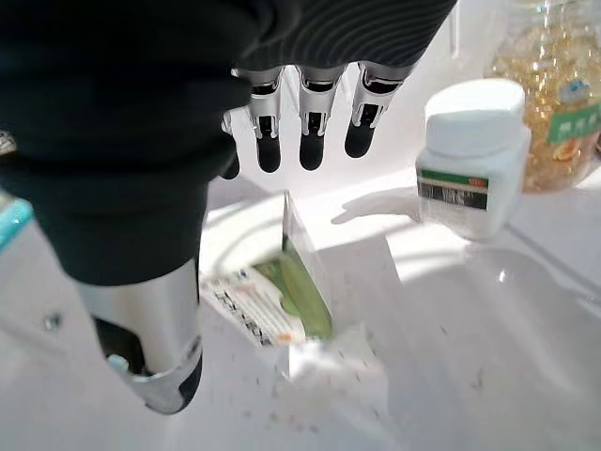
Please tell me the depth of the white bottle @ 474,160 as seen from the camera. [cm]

13.3 cm

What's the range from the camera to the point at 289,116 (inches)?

8.4 in

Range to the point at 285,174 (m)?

0.233 m

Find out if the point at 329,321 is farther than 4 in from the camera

Yes

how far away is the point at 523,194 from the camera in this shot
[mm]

166 mm

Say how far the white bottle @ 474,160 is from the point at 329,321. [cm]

10.3 cm

